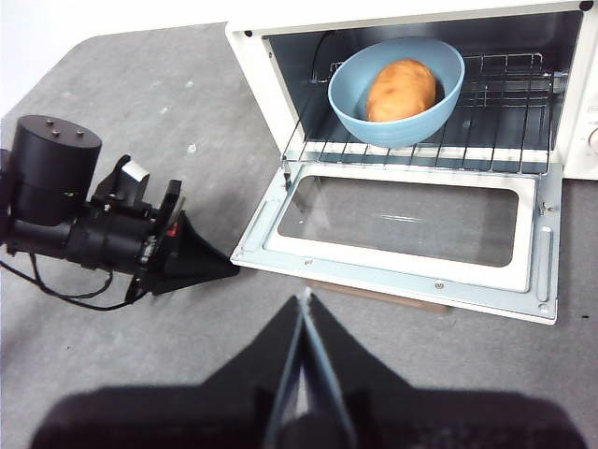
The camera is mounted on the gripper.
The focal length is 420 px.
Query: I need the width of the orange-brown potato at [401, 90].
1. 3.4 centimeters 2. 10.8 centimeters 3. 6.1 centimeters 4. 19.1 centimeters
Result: 3
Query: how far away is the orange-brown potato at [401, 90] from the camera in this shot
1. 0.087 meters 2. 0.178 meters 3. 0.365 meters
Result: 3
